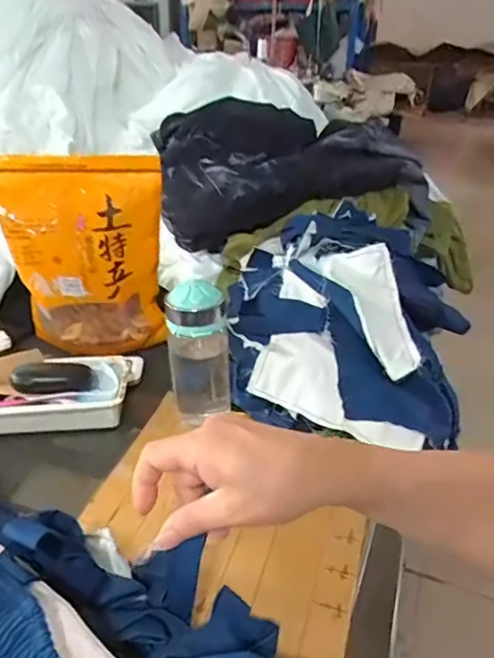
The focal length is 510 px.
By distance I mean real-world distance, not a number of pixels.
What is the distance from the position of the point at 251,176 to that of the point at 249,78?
0.339m

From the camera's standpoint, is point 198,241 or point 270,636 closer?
point 270,636

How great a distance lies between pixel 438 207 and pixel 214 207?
0.552m

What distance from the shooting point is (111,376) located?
2.149ft

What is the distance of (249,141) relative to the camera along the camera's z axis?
973mm

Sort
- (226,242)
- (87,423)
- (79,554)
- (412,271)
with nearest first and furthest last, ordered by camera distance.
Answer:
(79,554) < (87,423) < (412,271) < (226,242)

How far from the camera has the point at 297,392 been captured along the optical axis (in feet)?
1.811

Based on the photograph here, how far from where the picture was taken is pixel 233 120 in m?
0.957

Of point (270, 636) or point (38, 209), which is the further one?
point (38, 209)

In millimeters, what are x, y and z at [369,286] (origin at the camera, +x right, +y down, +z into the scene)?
(152, -53, 632)

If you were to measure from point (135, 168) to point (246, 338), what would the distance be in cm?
23.7

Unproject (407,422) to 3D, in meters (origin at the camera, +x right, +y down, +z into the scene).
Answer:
(0.177, 0.103, 0.562)

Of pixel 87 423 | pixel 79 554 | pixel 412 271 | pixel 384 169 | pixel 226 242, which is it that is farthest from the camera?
pixel 384 169

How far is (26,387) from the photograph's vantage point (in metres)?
0.615

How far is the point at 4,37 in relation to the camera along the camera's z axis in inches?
37.39

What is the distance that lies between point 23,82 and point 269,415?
2.660 feet

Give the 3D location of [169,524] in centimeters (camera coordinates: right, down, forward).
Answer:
(-5.0, 12.6, 32.9)

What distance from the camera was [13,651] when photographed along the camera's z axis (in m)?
0.269

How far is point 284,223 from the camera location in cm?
83.0

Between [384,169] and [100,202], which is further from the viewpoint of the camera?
[384,169]

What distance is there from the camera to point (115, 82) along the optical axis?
3.643 feet

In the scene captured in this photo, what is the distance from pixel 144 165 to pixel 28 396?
1.002 feet

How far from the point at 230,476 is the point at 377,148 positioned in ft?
2.686
